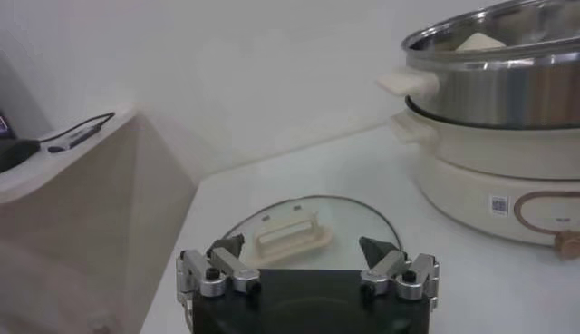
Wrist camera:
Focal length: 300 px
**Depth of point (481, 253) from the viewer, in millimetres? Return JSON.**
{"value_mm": 340}

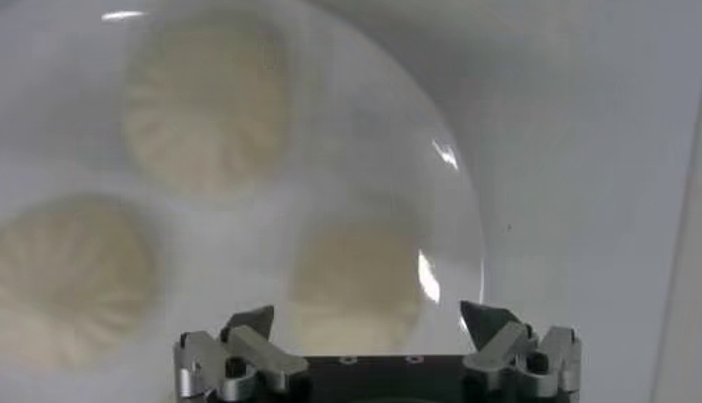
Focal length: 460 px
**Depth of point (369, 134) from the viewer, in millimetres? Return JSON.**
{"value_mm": 259}

